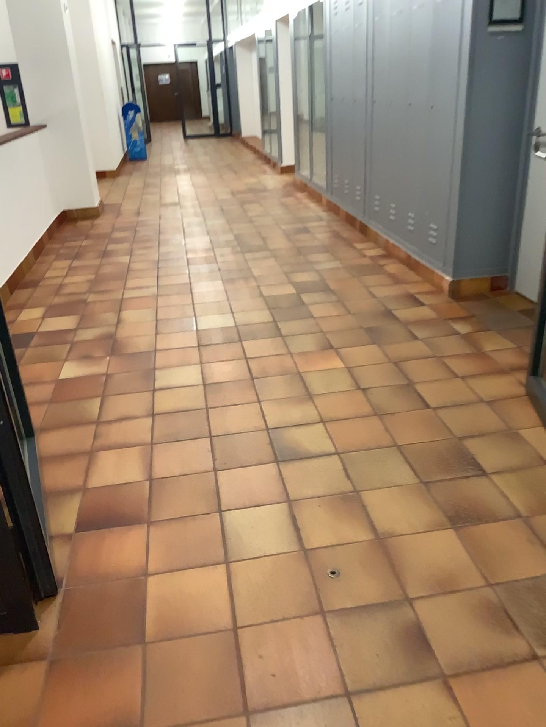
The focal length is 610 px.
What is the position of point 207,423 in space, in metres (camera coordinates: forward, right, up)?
(2.66, -0.28, -0.30)

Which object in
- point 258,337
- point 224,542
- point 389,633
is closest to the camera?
point 389,633

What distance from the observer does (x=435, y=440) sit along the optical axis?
8.09 feet

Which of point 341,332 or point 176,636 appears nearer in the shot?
point 176,636

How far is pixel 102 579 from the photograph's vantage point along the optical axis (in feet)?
6.09

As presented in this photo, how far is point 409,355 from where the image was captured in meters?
3.22

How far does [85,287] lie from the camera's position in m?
4.56

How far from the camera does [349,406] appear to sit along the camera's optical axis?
2.75 m

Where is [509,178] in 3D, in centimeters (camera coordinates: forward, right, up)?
(381, 149, 111)

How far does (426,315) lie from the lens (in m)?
3.73

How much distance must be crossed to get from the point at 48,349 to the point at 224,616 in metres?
2.28

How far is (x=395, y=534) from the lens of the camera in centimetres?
197

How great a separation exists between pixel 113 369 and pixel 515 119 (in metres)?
2.79

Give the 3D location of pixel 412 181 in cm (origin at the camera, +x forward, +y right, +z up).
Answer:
(443, 103, 127)

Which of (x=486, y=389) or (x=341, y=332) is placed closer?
(x=486, y=389)

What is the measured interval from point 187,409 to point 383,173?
2.99 m

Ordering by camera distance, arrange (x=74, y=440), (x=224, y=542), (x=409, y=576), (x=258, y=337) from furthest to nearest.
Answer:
(x=258, y=337) → (x=74, y=440) → (x=224, y=542) → (x=409, y=576)

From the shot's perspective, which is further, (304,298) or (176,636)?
(304,298)

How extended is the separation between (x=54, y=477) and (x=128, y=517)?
43 cm

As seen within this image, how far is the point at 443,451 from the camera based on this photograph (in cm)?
239

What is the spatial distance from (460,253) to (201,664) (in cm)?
308

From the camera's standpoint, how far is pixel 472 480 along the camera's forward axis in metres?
2.21

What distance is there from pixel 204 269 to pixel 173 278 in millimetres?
285
